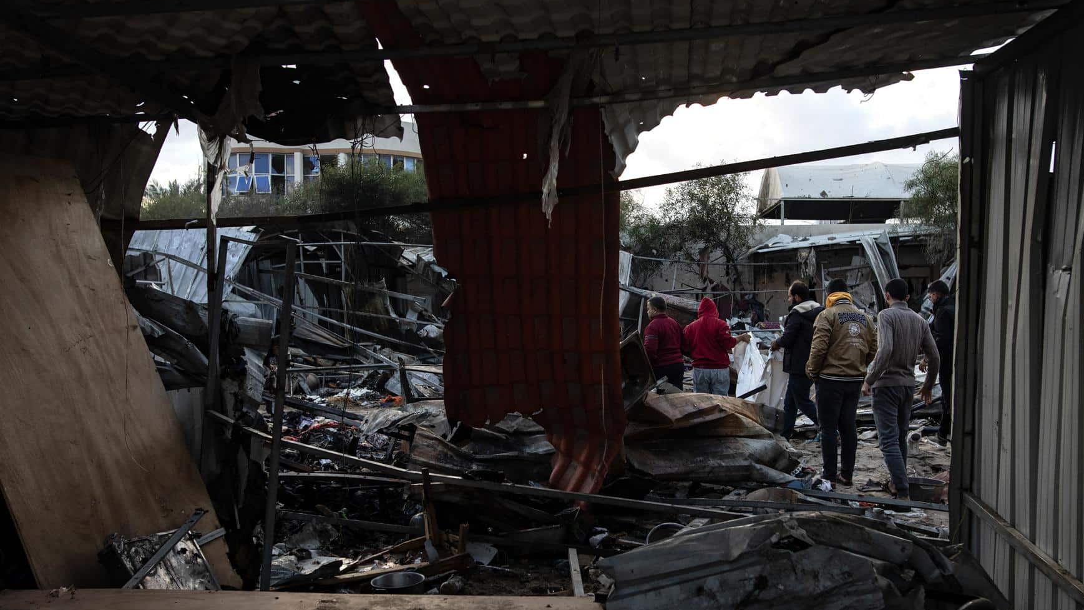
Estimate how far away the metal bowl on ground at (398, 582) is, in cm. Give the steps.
Opposite edges: (370, 582), (425, 582)
Physical span ~ 33.1 cm
Apparent span = 425 - 370 = 55 px
Focal length ~ 770 px
Distance from the camera = focal length * physical span / apparent span = 770 * 33.1 / 55 = 463.4 cm
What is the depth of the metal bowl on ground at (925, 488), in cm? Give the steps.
Opposite edges: (908, 485), (947, 488)
Physical span ~ 36.0 cm
Apparent span = sqrt((947 - 908)**2 + (488 - 485)**2) = 39 px
Distance from the camera = focal length * physical span / apparent span = 770 * 36.0 / 39 = 710.8 cm
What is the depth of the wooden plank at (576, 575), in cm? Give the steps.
Opposite edges: (571, 547), (579, 597)
Physical span ~ 29.1 cm
Apparent span = sqrt((579 - 571)**2 + (597 - 547)**2) = 51 px
Distance from the camera = focal length * physical span / apparent span = 770 * 29.1 / 51 = 439.4 cm
